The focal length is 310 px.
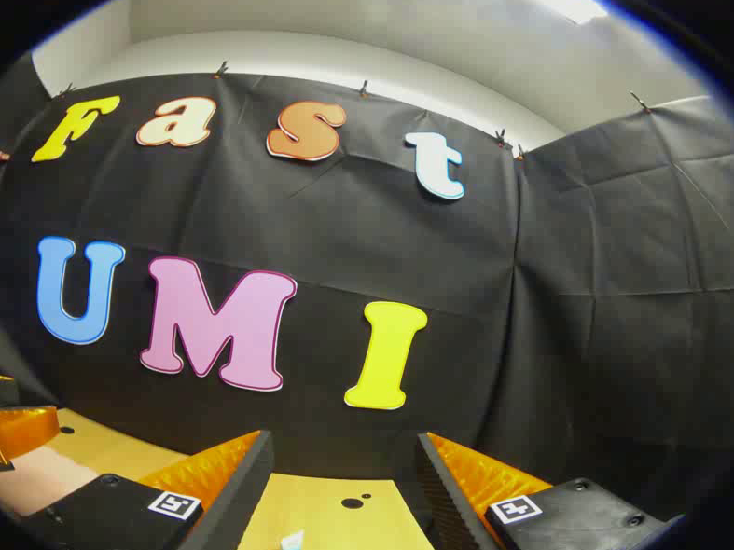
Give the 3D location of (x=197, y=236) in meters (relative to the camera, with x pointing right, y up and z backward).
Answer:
(-0.396, 0.113, -0.621)

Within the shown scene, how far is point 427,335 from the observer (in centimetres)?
73.0

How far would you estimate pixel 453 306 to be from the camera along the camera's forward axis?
761 millimetres

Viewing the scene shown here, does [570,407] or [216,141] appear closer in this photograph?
[570,407]

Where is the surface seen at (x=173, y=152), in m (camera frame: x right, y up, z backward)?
(-0.510, 0.396, -0.623)

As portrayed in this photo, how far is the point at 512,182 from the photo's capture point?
92.3 centimetres

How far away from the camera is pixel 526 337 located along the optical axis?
74.7 centimetres

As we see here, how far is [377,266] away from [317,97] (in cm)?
61.2

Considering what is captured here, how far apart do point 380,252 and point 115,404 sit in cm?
85.7

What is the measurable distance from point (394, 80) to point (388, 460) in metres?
1.919

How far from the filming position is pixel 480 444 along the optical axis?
717mm

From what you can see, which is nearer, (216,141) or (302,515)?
(302,515)

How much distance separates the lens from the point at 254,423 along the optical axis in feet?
1.963

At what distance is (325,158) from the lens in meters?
0.720

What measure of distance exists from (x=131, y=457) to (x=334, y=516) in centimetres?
56.6

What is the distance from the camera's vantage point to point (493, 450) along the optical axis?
2.199 feet

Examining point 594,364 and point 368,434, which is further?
point 368,434

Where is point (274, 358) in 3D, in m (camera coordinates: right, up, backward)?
(-0.207, -0.211, -0.623)

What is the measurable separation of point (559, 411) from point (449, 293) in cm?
47.4

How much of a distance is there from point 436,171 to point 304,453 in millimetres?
932

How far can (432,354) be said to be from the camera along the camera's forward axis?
0.727 metres
